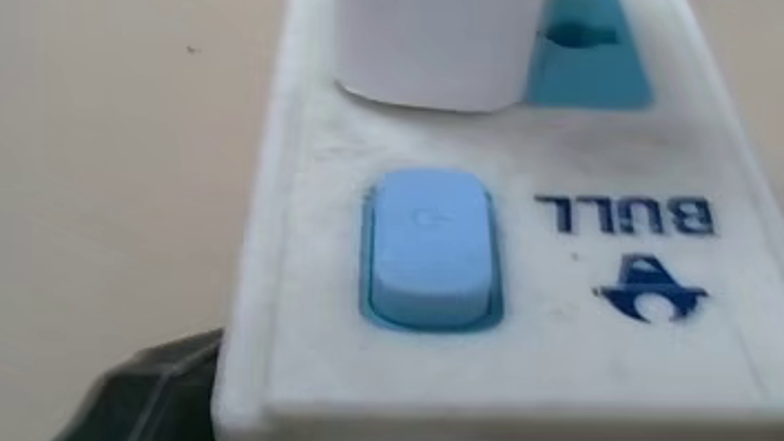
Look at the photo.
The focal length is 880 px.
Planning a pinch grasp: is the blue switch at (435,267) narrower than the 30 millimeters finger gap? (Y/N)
Y.
